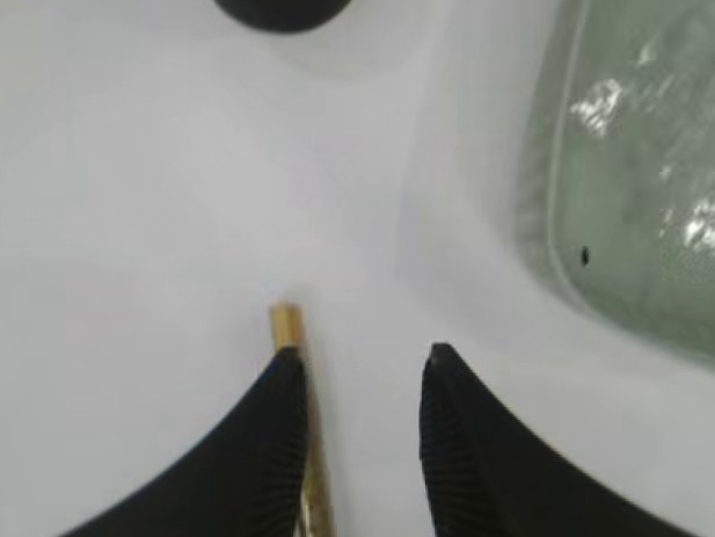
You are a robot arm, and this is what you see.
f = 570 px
How distant is the spot at (x=293, y=71) from the gold pen at (x=286, y=324), in centimeters? Just the number. 11.9
Need depth of the gold pen at (x=286, y=324) from the camera. I need it in centimeters. Just the number. 25.6
Range to the spot at (x=570, y=153), in centimeters? Just the number. 25.6
What is the distance between the camera and the spot at (x=666, y=217), in centimeters? Just the number. 25.5
